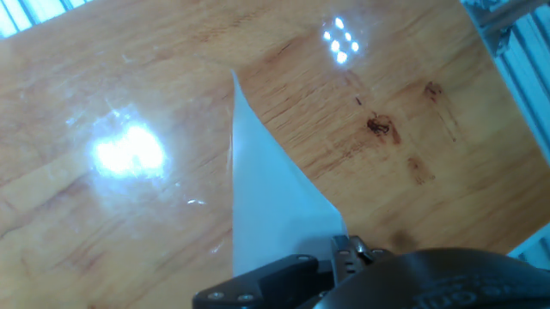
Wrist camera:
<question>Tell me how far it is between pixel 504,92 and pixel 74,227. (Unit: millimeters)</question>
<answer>about 650 millimeters</answer>
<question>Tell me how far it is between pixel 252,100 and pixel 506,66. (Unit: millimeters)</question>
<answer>about 413 millimeters</answer>
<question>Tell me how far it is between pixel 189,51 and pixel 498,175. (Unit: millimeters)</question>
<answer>about 496 millimeters</answer>
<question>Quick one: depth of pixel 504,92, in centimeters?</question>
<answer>about 61.6 centimeters</answer>
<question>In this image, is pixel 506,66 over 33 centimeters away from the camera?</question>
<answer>yes</answer>
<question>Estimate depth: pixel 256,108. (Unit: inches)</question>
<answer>about 21.2 inches</answer>
